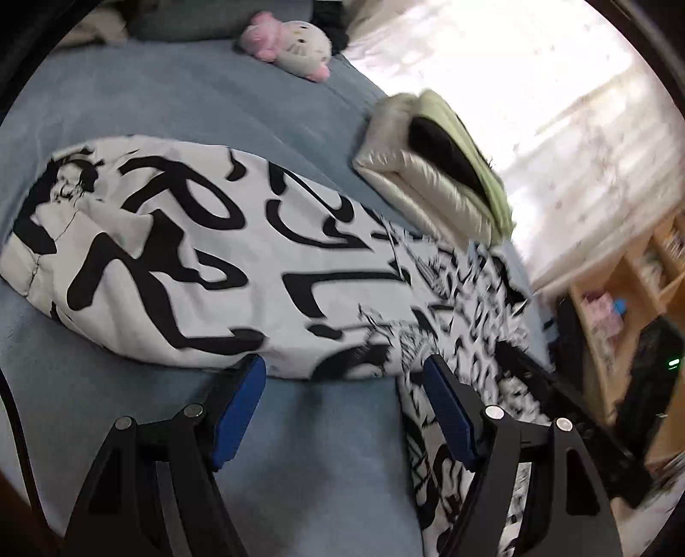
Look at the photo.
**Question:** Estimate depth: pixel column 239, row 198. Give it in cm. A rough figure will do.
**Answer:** 18 cm

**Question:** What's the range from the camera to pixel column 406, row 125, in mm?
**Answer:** 354 mm

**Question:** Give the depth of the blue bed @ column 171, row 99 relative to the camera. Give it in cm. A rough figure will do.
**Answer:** 18 cm

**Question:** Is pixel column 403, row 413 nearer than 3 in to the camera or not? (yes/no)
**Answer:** No

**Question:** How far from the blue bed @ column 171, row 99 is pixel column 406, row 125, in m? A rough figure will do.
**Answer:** 0.34 m

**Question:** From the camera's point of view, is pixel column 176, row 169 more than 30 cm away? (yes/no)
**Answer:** No

